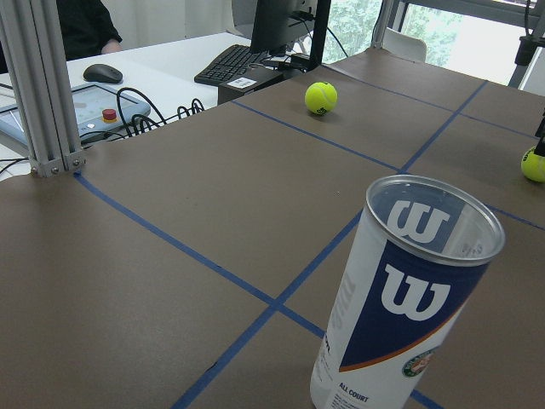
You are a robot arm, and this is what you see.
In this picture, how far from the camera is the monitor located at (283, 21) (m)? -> approximately 1.141 meters
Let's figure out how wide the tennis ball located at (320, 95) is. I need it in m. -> approximately 0.066 meters
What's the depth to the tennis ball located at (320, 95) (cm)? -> approximately 82.4 centimeters
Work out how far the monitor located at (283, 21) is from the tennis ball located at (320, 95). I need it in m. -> approximately 0.444 meters
